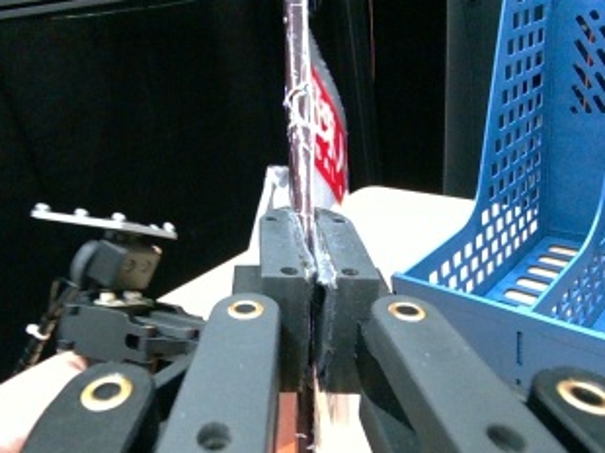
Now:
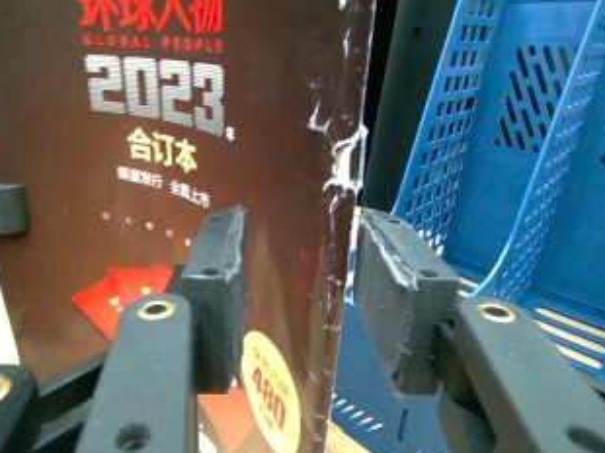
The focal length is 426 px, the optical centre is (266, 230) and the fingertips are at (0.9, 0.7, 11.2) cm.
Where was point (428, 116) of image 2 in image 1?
[494, 105]
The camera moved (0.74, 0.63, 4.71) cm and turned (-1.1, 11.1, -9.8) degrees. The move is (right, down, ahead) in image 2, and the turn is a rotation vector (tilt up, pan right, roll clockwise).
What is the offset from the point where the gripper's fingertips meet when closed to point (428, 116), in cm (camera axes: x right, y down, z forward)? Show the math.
Match in image 1: (494, 105)
Lens distortion: small
Without the rotation = (494, 105) rotated by (1.1, -11.1, 9.8) degrees = (414, 138)
Disparity in y = 138 − 116 = 22 px
Pixels from centre = 138 − 230 = -92 px
Depth = (focal length × move down − pixels from centre × move ahead) / disparity = (426 × 0.63 − (-92) × 4.71) / 22 = (268.38 − (-433.32)) / 22 = 701.7 / 22 = 31.9 cm
Right of the camera = (x − centre x) × depth / focal length = (428 − 266) × 31.9 / 426 = 12.1 cm
Down from the camera = (y − centre y) × depth / focal length = (116 − 230) × 31.9 / 426 = -8.5 cm
From the fingertips = (right, down, depth) − fingertips = (12.1, -8.5, 31.9) − (0.9, 0.7, 11.2) = (11.2, -9.2, 20.7) cm
Between the fingers? no
